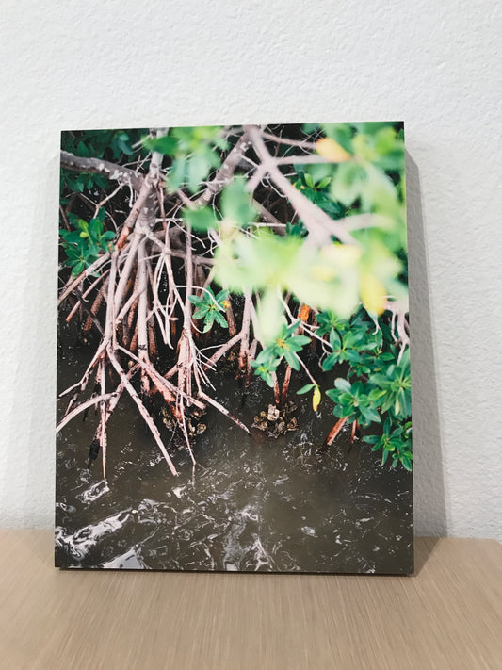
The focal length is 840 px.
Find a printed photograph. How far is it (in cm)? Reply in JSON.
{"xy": [235, 351], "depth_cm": 48.1}
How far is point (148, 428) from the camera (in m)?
0.486
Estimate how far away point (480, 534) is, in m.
0.512
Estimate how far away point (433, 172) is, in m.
0.497
